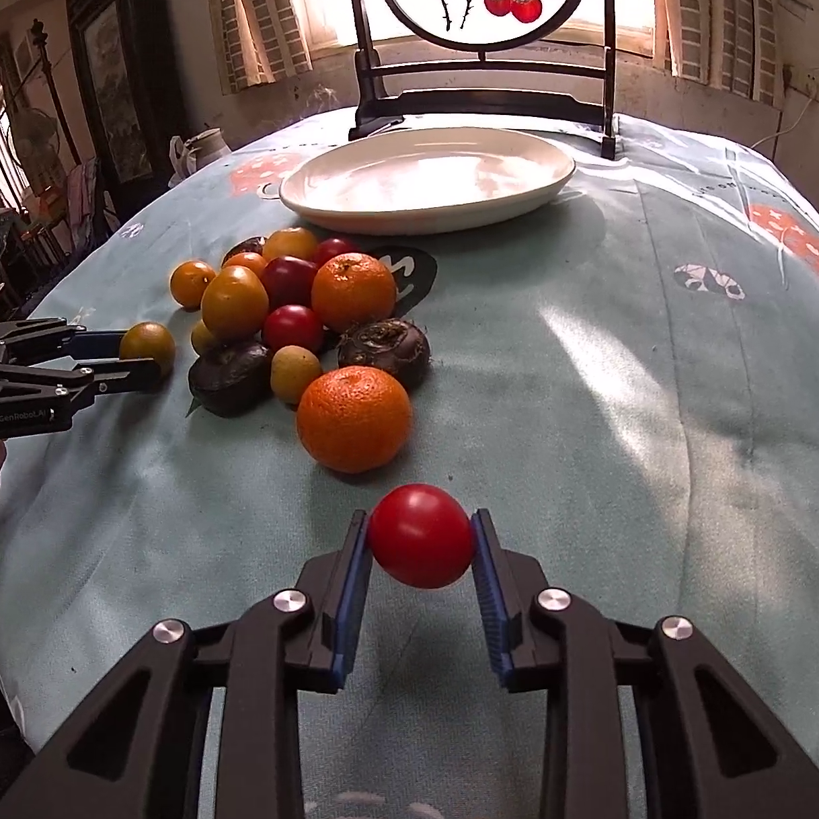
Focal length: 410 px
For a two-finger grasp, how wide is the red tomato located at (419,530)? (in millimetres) I'd estimate 29 mm.
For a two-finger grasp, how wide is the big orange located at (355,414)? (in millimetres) I'd estimate 44 mm.
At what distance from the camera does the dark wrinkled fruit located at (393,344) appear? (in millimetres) Maybe 180 mm.
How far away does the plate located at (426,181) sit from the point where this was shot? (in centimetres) Estimated at 33.4 cm.
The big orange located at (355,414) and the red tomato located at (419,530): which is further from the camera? The big orange sits farther back.
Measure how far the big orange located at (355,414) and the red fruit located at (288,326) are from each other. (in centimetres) roughly 8.1 cm
